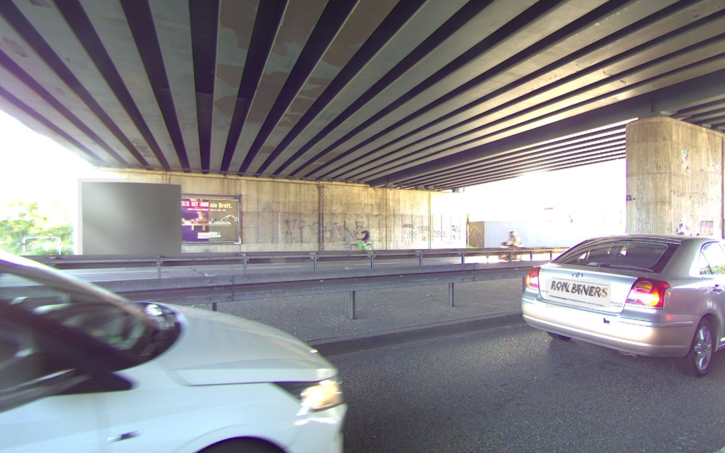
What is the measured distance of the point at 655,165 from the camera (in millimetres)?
12032

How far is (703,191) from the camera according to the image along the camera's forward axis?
530 inches

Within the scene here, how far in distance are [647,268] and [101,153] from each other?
2275cm

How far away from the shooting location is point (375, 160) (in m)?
22.0

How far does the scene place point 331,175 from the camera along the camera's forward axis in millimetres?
28633

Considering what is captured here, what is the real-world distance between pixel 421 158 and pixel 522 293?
17099 mm

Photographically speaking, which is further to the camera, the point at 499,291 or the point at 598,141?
the point at 598,141

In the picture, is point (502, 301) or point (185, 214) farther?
point (185, 214)

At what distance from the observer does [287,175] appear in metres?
28.4

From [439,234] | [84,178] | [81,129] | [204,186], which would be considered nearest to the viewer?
[81,129]

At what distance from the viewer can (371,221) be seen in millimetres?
29762

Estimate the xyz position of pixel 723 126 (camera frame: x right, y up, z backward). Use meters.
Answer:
(13.64, 3.61, -14.86)

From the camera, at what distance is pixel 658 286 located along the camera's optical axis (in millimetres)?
3936

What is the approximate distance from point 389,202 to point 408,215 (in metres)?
2.04

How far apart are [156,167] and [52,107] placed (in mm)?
10717

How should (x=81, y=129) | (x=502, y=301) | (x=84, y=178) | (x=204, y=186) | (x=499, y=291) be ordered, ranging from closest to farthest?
1. (x=502, y=301)
2. (x=499, y=291)
3. (x=81, y=129)
4. (x=84, y=178)
5. (x=204, y=186)

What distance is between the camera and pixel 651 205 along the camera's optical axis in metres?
12.1

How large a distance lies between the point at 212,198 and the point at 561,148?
19.5 metres

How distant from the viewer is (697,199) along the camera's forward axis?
1322 cm

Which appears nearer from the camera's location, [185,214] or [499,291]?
[499,291]

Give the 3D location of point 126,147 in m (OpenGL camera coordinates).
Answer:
(-11.00, 3.55, -18.59)

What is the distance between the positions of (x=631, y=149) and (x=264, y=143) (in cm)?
1376

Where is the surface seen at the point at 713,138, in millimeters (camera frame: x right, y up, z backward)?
(12346, 2953, -13835)
